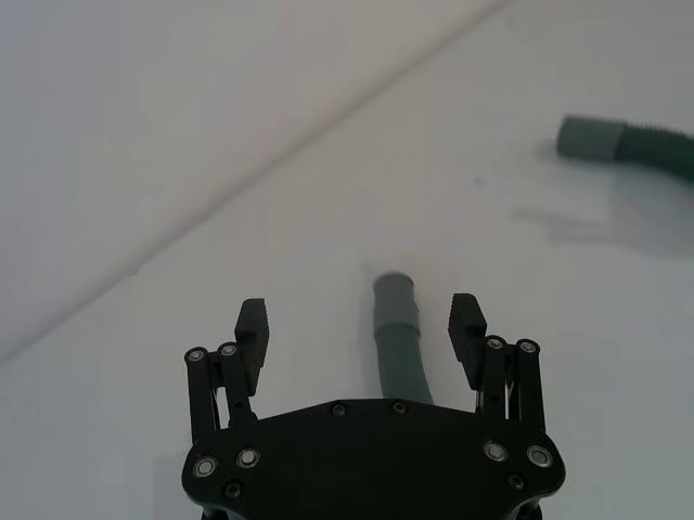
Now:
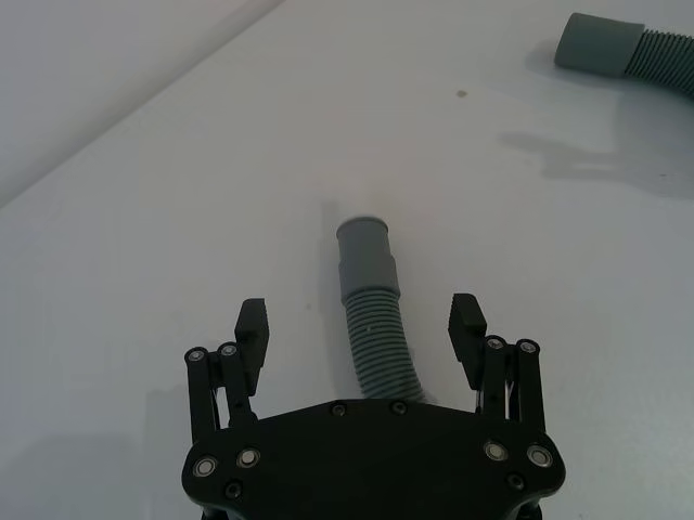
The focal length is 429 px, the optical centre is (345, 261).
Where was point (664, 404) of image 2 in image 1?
[660, 434]
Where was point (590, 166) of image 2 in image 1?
[590, 233]
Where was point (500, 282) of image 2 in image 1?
[508, 329]
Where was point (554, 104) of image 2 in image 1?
[558, 185]
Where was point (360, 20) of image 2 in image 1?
[397, 131]
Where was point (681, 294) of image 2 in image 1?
[676, 338]
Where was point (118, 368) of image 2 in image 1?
hidden
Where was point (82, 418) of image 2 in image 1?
[174, 430]
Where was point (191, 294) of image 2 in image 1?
hidden
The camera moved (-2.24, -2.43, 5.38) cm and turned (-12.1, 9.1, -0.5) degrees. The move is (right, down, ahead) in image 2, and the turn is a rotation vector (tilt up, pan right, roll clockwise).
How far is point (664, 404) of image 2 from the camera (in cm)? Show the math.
Same point in image 1: (660, 434)
Lens distortion: small
Corrected for the turn = (660, 434) rotated by (12.1, -9.1, 0.5) degrees = (551, 327)
Parallax in x = 551 - 664 = -113 px
Pixels from centre = 551 - 345 = 206 px
Depth = (focal length * move right - pixels from centre * move ahead) / parallax = (429 * (-2.24) - 206 * 5.38) / (-113) = (-960.96 - 1108.28) / (-113) = -2069.24 / (-113) = 18.3 cm
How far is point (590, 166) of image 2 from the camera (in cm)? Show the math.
Same point in image 1: (590, 233)
Lens distortion: small
Corrected for the turn = (590, 233) rotated by (12.1, -9.1, 0.5) degrees = (514, 147)
Parallax in x = 514 - 590 = -76 px
Pixels from centre = 514 - 345 = 169 px
Depth = (focal length * move right - pixels from centre * move ahead) / parallax = (429 * (-2.24) - 169 * 5.38) / (-76) = (-960.96 - 909.22) / (-76) = -1870.18 / (-76) = 24.6 cm
